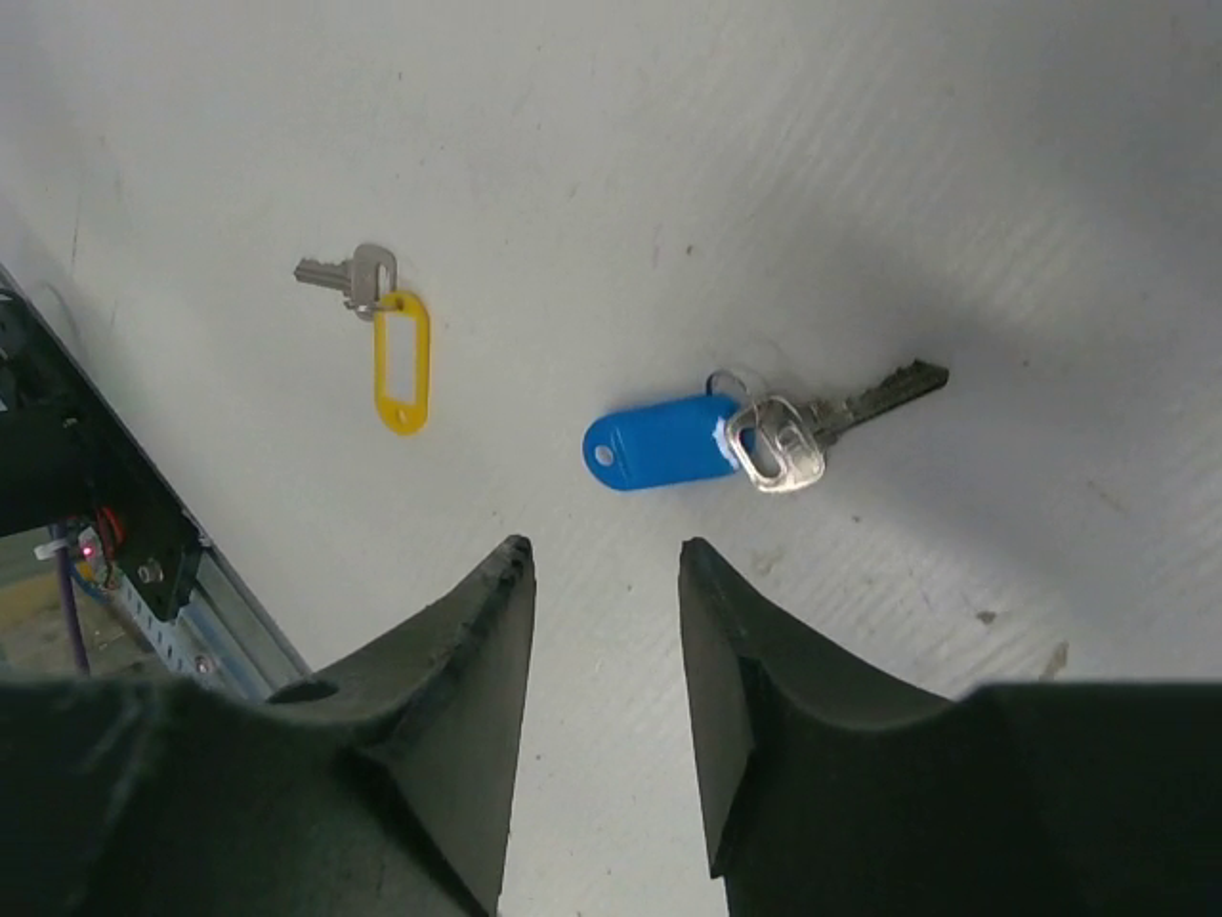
- Which has the larger distance to the camera, the blue-tagged key @ (x=663, y=444) or the yellow-tagged key @ (x=401, y=323)?
- the yellow-tagged key
